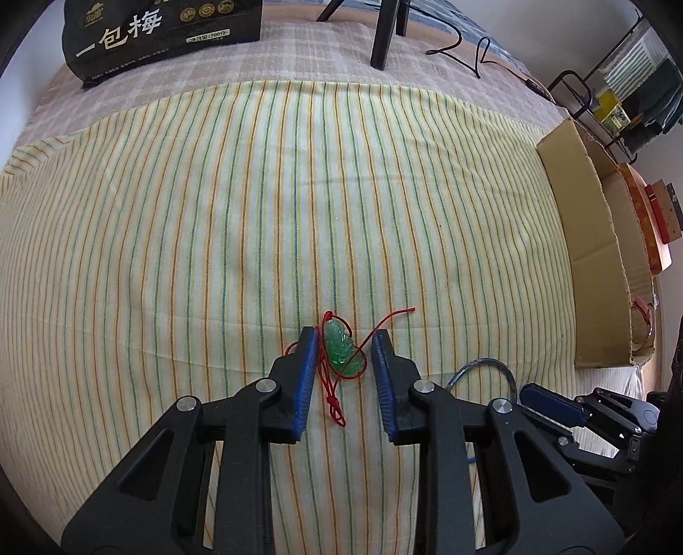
In this photo, of the surface at [181, 143] and the surface at [517, 83], the one closer to the camera is the surface at [181, 143].
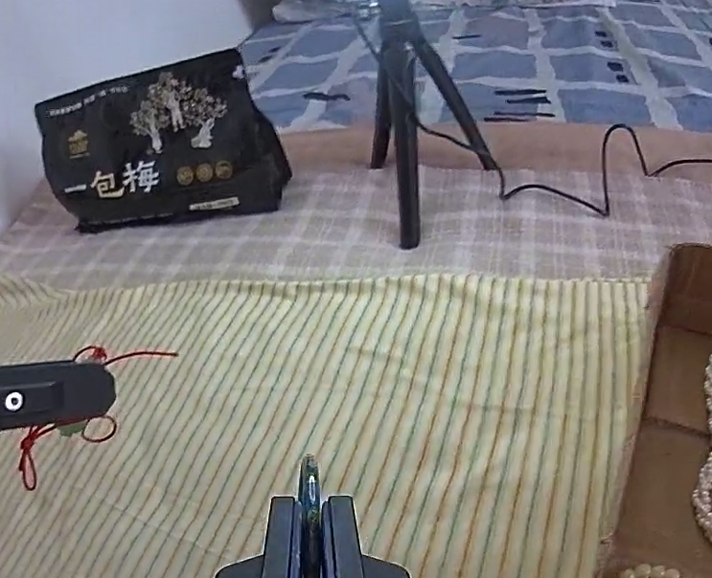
In this photo, of the surface at [8, 64] and the surface at [407, 193], the one closer to the camera is the surface at [407, 193].
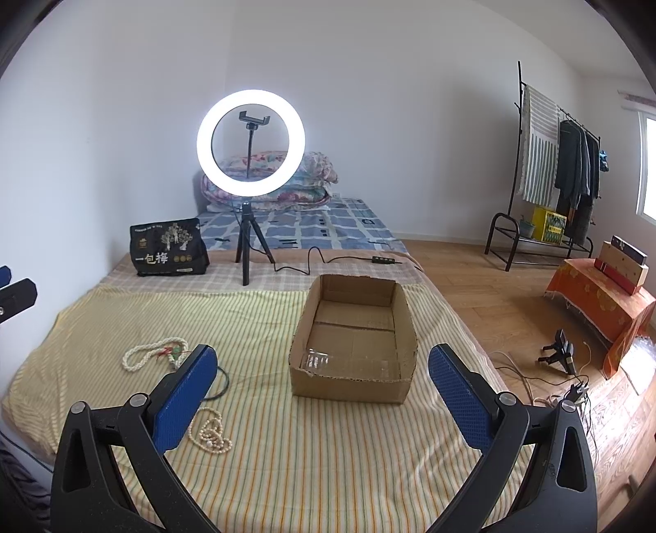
In this photo, of the surface at [378, 175] and the surface at [237, 358], the one closer to the camera is the surface at [237, 358].
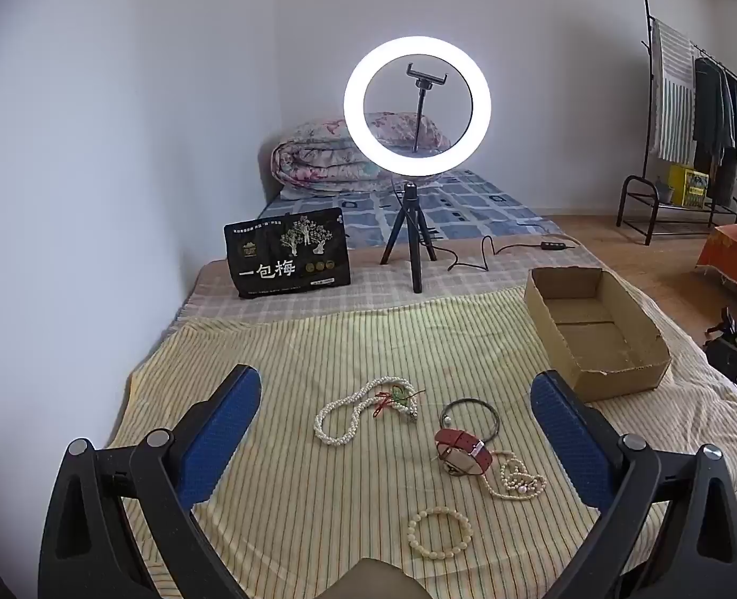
In this photo, of the surface at [455, 312] and the surface at [399, 373], the one closer to the camera is the surface at [399, 373].
